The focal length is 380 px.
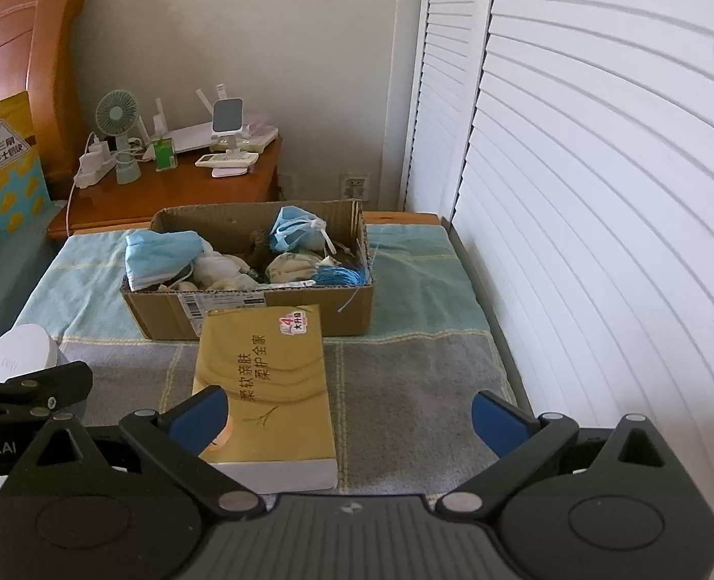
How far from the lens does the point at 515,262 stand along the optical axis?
351mm

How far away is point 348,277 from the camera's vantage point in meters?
0.350

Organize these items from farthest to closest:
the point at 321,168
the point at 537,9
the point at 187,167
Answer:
the point at 321,168 → the point at 187,167 → the point at 537,9

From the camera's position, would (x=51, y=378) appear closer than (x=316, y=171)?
Yes

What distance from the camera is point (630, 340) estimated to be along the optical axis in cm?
19.2

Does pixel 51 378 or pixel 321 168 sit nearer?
pixel 51 378

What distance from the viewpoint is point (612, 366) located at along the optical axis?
0.680ft

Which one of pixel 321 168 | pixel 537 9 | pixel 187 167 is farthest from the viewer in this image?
pixel 321 168

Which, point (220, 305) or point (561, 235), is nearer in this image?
point (561, 235)

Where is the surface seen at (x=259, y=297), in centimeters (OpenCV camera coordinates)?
(-7.9, 0.6, 30.4)

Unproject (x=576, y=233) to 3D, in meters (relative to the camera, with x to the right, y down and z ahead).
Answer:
(0.165, -0.044, 0.251)

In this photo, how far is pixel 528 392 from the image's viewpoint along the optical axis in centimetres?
32.0

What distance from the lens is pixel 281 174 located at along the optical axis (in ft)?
3.324

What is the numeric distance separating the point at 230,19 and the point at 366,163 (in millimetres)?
545

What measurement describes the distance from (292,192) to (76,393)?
0.983m

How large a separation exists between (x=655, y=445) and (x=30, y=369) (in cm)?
37.0

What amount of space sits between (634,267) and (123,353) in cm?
43.0

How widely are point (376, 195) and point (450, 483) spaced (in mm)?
936

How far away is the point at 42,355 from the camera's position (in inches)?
9.03

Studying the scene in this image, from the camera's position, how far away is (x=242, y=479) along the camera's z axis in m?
0.214

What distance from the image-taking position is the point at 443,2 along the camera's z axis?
0.577m

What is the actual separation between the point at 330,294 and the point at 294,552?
26.8cm

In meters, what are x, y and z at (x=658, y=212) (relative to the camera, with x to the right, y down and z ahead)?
(0.174, -0.046, 0.165)
